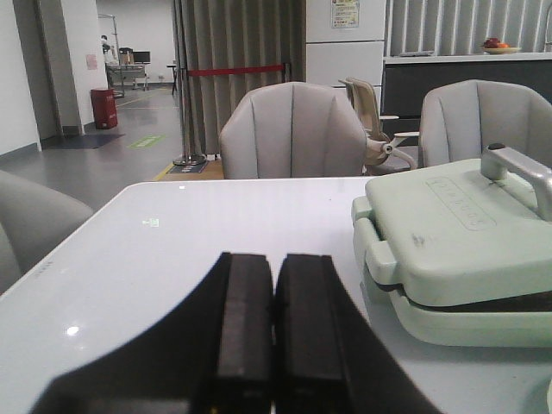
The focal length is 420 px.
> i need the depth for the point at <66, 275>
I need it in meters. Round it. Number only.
0.55
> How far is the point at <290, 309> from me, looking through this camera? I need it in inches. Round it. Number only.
3
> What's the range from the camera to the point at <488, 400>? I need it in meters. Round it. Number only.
0.34
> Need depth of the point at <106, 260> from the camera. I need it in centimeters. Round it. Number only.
59
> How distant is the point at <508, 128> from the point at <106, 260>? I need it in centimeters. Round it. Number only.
132
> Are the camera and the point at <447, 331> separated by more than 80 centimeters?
nope
